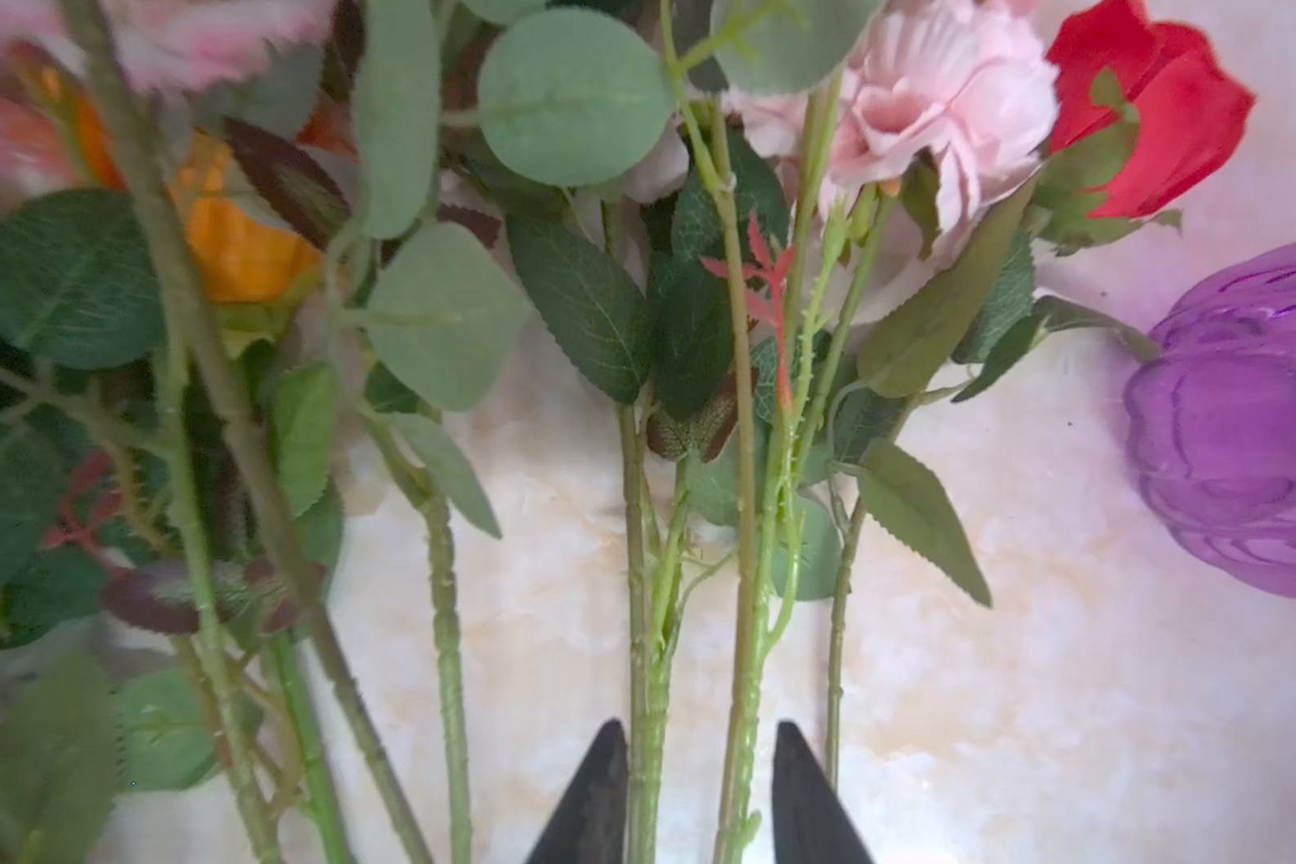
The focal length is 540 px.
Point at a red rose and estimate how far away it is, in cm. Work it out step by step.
Location: (1195, 103)
Edges: (1070, 16), (1193, 184)
Span in the image = √((1193 - 1070)² + (184 - 16)²) = 208 px
Real span ≈ 6.0 cm
Distance = focal length × real span / span in the image = 540 × 6.0 / 208 = 15.6 cm
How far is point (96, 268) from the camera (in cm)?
11.8
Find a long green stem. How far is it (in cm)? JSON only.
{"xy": [281, 657], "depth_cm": 15.5}
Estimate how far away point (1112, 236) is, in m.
0.172
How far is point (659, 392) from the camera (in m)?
0.146
